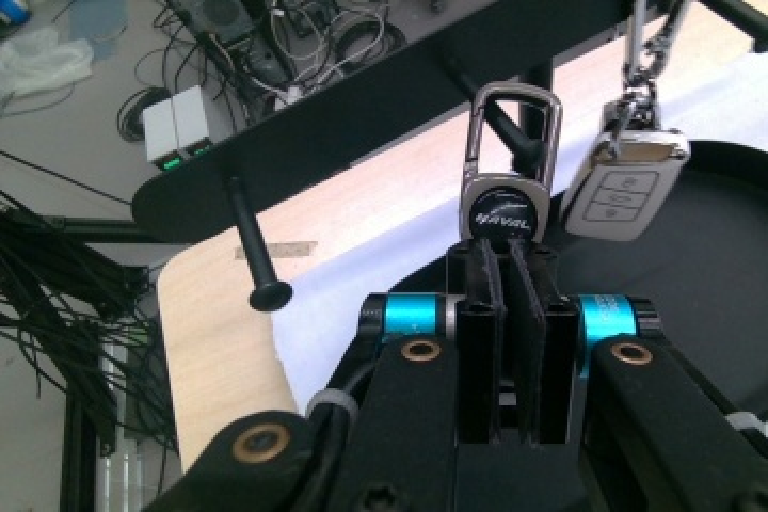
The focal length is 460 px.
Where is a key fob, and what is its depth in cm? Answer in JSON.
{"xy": [617, 195], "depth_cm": 18.7}
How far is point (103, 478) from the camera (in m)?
0.90
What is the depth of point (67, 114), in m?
1.55
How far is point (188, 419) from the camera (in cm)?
30.9
